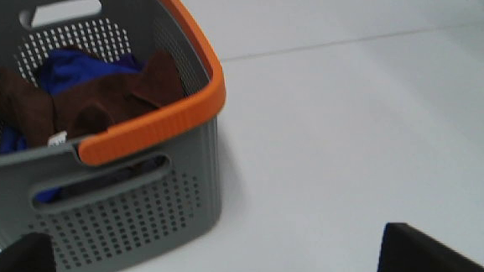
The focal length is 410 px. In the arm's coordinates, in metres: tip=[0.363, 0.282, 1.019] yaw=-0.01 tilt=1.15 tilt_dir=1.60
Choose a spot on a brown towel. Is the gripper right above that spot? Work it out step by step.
Brown towel: at (91, 104)
Where the gripper would land: below the image
Gap right in the image: about -0.150 m
Gap up in the image: about 0.304 m
Image right, in the arm's axes = (cos(yaw), sin(yaw)) = (cos(-0.01), sin(-0.01)) = (1.000, -0.010)
Image up, in the arm's axes = (-sin(yaw), cos(yaw)) = (0.010, 1.000)
Move = gap right * image right + gap up * image up = -0.150 * (1.000, -0.010) + 0.304 * (0.010, 1.000) = (-0.147, 0.305) m
New position = tip + move = (0.363, 0.282) + (-0.147, 0.305) = (0.216, 0.587) m
Distance to move = sqrt((-0.147)^2 + 0.305^2) = 0.339 m
Lined up (within 0.02 m)? 0.339 >= 0.02, so no
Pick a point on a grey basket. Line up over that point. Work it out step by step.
Grey basket: at (141, 209)
Where the gripper would land: below the image
Gap right in the image: about -0.084 m
Gap up in the image: about 0.178 m
Image right, in the arm's axes = (cos(yaw), sin(yaw)) = (cos(-0.01), sin(-0.01)) = (1.000, -0.010)
Image up, in the arm's axes = (-sin(yaw), cos(yaw)) = (0.010, 1.000)
Move = gap right * image right + gap up * image up = -0.084 * (1.000, -0.010) + 0.178 * (0.010, 1.000) = (-0.082, 0.179) m
New position = tip + move = (0.363, 0.282) + (-0.082, 0.179) = (0.281, 0.461) m
Distance to move = sqrt((-0.082)^2 + 0.179^2) = 0.197 m
Lined up already (within 0.02 m)? 0.197 >= 0.02, so no
